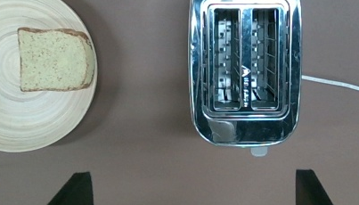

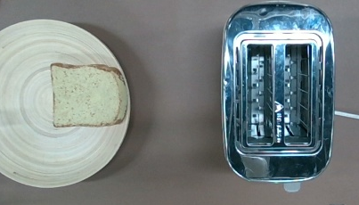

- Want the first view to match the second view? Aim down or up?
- Up
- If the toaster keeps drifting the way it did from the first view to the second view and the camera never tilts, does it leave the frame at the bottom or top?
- Bottom
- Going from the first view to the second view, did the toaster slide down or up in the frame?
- Down
